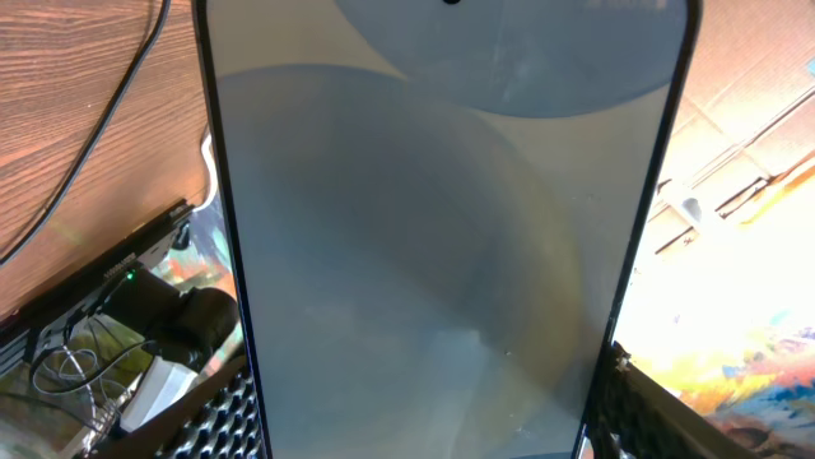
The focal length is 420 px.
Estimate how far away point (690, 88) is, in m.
0.77
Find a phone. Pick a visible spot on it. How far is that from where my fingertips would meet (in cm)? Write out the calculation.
Where the fingertips would meet: at (404, 377), depth ≈ 9.5 cm
Phone: at (442, 128), depth ≈ 6.6 cm
Forward = object depth - fingertip depth = 6.6 - 9.5 = -2.9 cm
Right of the fingertips ≈ 0.6 cm
Down from the fingertips ≈ -5.0 cm
Distance = √(forward² + right² + down²) = √((-2.9)² + 0.6² + (-5.0)²) = 5.8 cm
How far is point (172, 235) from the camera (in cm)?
55.2
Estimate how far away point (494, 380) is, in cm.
8.5
